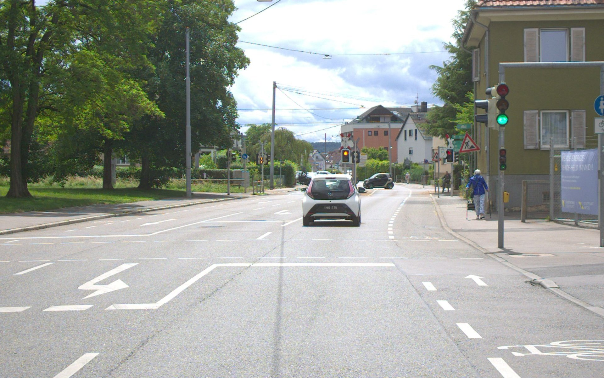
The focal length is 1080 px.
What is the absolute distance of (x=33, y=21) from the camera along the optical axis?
45286 mm

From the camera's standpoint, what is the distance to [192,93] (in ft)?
216

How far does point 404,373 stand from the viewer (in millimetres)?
8424

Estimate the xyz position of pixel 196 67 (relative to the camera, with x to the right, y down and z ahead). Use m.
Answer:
(-6.43, -7.19, 66.61)

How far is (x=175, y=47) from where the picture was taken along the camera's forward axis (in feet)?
219

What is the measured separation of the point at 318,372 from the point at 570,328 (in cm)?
355

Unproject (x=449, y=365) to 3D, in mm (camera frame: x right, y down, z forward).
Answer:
(1218, 1460, 8773)

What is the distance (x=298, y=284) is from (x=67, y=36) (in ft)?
110

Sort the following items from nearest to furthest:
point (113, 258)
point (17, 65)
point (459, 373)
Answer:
point (459, 373) → point (113, 258) → point (17, 65)

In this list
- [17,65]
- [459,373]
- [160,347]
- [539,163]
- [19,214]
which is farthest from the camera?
[17,65]

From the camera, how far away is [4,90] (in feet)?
142

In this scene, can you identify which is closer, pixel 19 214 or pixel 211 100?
pixel 19 214

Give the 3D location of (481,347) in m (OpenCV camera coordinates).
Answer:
(1.62, 1.44, 9.61)

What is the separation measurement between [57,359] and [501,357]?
12.4ft

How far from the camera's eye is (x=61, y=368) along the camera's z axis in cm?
874

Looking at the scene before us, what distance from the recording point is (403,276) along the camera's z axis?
1650 centimetres

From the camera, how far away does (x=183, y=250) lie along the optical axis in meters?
22.5

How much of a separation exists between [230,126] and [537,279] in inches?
2057

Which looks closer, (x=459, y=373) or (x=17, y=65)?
(x=459, y=373)

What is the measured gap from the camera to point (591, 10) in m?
35.4

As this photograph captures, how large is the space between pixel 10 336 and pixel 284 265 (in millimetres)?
8381

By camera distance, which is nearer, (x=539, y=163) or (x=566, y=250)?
(x=566, y=250)

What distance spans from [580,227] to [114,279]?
55.5 feet
